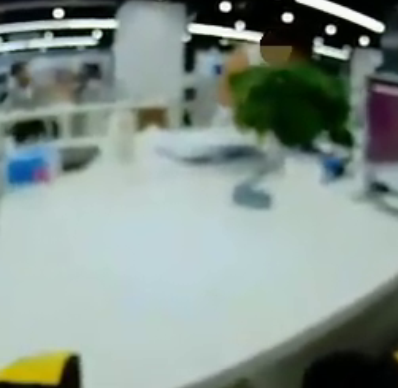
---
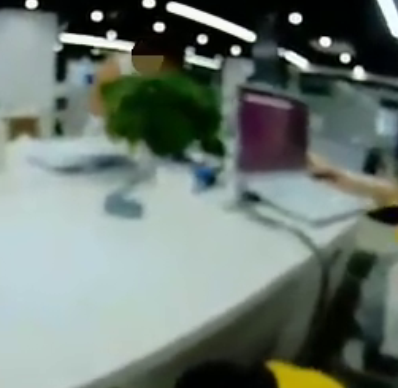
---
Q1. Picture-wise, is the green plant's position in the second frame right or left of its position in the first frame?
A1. left

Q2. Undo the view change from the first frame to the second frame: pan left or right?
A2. left

